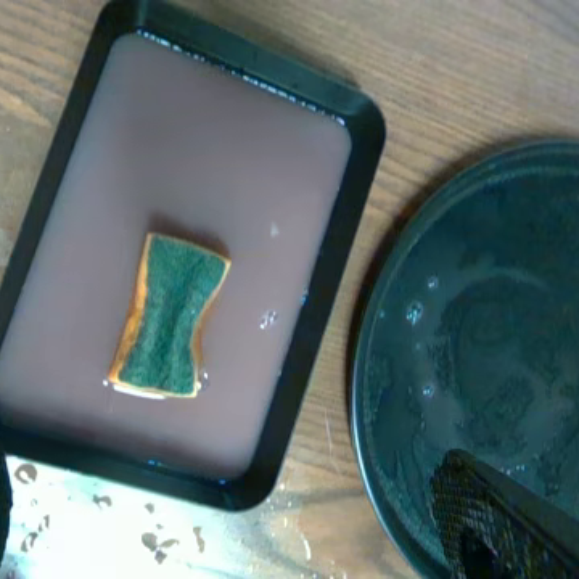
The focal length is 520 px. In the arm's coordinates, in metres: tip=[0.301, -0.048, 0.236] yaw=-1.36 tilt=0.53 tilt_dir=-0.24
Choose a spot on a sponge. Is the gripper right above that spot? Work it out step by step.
Sponge: pixel (180, 274)
Spot straight below the gripper: (126, 351)
Offset right in the picture ≈ 0.031 m
Offset up in the picture ≈ 0.048 m
Picture right, in the arm's axes = (cos(yaw), sin(yaw)) = (cos(-1.36), sin(-1.36)) = (0.209, -0.978)
Picture up, in the arm's axes = (-sin(yaw), cos(yaw)) = (0.978, 0.209)
Move = offset right × picture right + offset up × picture up = 0.031 × (0.209, -0.978) + 0.048 × (0.978, 0.209) = (0.053, -0.020) m
Target = tip + move = (0.301, -0.048) + (0.053, -0.020) = (0.354, -0.068) m
Length of the move = √(0.053² + (-0.020)²) = 0.057 m
Lined up (within 0.02 m)? 0.057 ≥ 0.02, so no
